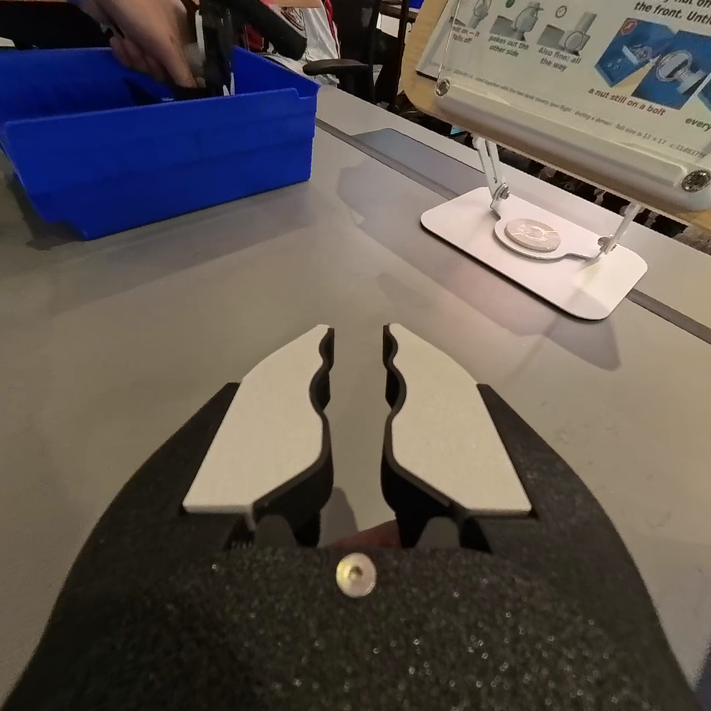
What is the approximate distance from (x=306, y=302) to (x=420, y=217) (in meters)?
0.198

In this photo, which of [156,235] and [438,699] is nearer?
[438,699]

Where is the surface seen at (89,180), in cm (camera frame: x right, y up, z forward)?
(-23.0, 15.1, 28.0)

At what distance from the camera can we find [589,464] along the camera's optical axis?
21.2 centimetres

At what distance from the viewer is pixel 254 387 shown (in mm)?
92

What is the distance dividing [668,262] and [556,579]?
0.486m

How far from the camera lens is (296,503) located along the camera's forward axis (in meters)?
0.069

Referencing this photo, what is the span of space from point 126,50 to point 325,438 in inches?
18.75

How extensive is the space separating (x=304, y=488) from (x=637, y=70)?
31.6 centimetres

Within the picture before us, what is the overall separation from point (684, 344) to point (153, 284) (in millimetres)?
480

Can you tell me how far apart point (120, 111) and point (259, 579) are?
359mm

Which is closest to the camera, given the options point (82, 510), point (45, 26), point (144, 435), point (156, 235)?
point (82, 510)

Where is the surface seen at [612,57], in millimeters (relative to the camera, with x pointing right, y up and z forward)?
(170, 198, 210)

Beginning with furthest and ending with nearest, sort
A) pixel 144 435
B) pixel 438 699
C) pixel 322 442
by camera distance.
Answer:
pixel 144 435 → pixel 322 442 → pixel 438 699

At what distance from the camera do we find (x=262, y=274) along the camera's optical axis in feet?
1.004

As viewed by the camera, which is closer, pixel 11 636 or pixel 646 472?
pixel 11 636

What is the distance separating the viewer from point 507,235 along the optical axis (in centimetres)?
36.6

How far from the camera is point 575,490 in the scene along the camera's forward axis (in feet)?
0.215

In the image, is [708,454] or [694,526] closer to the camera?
[694,526]

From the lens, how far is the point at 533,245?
35.0 centimetres

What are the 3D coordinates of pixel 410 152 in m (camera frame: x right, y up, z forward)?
(0.089, 0.329, 0.518)

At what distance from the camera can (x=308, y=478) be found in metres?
0.068

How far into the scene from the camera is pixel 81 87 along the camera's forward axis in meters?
0.375
